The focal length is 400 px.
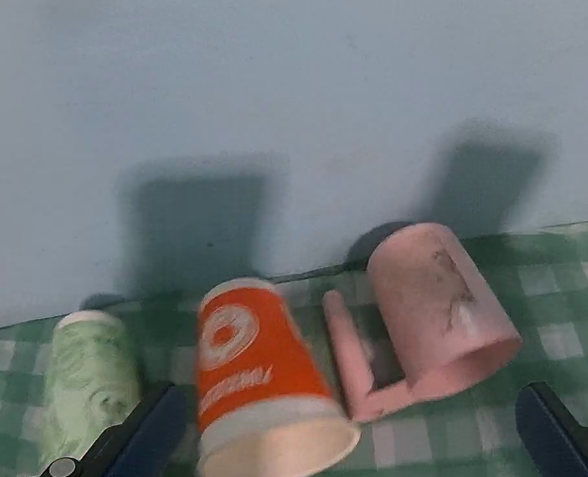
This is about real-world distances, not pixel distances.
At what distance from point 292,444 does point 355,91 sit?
8.03 inches

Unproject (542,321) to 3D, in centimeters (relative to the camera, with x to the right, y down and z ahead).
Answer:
(18.7, 6.2, 25.3)

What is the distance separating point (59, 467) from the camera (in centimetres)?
6.5

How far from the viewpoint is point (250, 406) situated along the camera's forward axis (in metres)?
0.169

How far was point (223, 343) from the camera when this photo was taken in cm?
20.6

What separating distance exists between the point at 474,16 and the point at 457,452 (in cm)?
25.3

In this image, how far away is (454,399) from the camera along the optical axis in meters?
0.228

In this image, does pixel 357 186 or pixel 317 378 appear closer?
pixel 317 378

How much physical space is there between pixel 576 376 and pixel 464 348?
5.06 inches

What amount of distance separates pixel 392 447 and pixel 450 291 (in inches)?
4.12

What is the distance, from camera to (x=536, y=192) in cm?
26.9

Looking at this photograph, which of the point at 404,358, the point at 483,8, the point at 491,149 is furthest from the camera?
the point at 491,149

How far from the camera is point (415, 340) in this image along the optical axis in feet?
0.662

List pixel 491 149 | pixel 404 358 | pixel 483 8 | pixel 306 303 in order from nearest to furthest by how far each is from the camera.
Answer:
pixel 483 8, pixel 404 358, pixel 491 149, pixel 306 303

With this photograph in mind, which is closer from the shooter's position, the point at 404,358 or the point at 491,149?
the point at 404,358

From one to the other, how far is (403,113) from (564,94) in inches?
4.44

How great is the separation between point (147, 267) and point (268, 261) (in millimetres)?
92

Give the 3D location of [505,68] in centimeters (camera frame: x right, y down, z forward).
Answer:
(11.6, -10.0, 18.7)

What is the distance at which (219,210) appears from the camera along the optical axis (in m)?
0.251

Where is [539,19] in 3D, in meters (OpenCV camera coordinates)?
(0.128, -0.124, 0.162)

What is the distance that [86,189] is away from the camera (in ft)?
0.718

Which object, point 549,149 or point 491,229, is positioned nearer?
point 549,149

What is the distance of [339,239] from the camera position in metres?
0.287
